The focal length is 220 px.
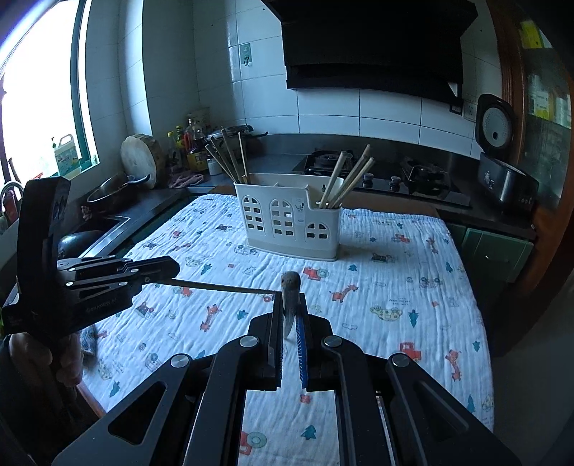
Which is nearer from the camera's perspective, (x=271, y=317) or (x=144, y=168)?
(x=271, y=317)

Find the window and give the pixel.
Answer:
(39, 89)

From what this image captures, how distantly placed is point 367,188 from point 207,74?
120.1 cm

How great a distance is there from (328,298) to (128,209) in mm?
907

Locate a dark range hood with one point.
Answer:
(373,43)

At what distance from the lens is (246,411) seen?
199 mm

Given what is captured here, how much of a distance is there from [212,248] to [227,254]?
0.162 feet

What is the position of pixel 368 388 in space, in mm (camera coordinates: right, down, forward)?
(26, 45, 55)

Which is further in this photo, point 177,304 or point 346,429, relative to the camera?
point 177,304

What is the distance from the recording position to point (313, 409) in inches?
7.84

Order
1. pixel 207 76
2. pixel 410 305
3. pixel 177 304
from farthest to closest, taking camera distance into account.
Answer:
pixel 207 76 → pixel 177 304 → pixel 410 305

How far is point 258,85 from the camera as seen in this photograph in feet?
3.300

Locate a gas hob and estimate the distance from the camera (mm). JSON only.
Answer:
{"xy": [380, 175], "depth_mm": 844}

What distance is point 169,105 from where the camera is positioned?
36.89 inches

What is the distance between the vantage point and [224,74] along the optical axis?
39.40 inches

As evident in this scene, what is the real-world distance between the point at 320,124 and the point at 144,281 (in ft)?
3.814

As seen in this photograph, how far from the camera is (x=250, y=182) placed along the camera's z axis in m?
0.434

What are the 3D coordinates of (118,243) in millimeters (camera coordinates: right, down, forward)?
(-586, -2, 613)

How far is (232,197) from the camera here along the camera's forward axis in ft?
2.280

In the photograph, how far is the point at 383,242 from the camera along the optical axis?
0.444 metres
